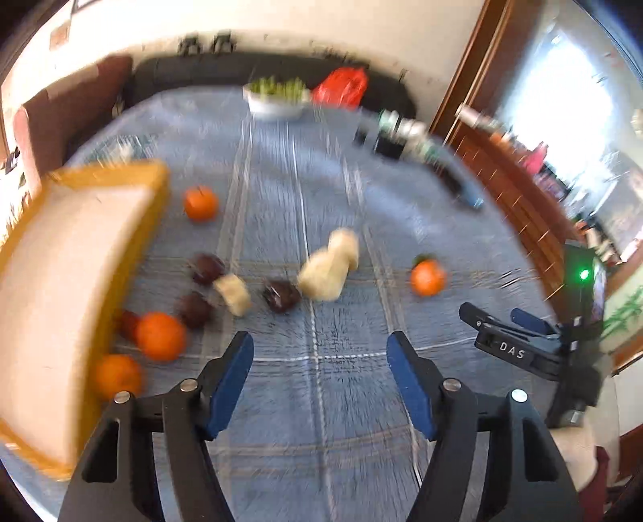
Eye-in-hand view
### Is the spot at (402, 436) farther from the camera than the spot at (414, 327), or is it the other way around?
That would be the spot at (414, 327).

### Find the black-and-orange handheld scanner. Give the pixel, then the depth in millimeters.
This photo doesn't show any black-and-orange handheld scanner.

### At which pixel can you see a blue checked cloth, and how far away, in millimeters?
(321, 401), 161 mm

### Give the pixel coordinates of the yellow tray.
(157, 188)

